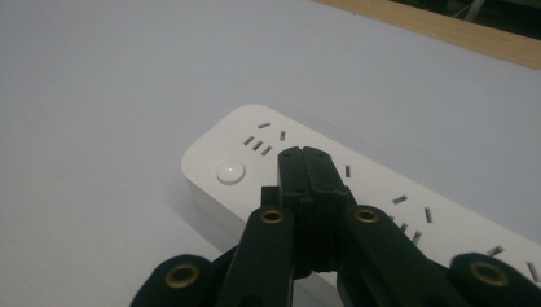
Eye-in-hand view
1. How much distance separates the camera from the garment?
No garment visible.
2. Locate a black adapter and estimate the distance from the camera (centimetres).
Black adapter not visible.
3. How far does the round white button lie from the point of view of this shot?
14.7cm.
